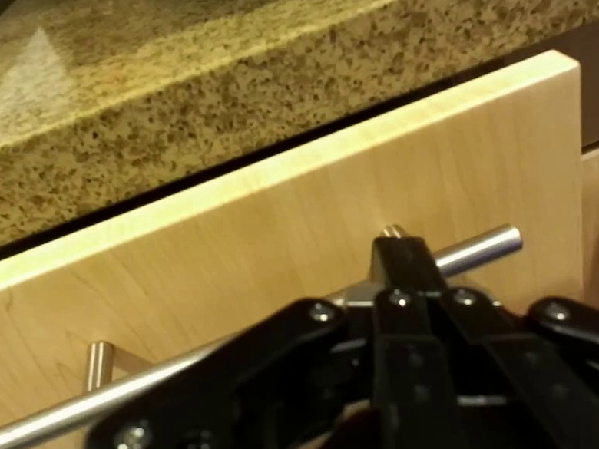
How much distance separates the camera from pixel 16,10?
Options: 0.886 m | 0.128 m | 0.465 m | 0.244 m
0.465 m
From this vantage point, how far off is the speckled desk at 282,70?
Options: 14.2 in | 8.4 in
8.4 in
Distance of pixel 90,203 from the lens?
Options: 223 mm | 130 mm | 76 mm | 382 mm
223 mm
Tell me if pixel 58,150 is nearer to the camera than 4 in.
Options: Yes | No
No
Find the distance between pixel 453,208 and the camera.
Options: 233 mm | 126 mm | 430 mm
233 mm
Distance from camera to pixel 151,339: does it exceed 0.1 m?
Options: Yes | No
Yes
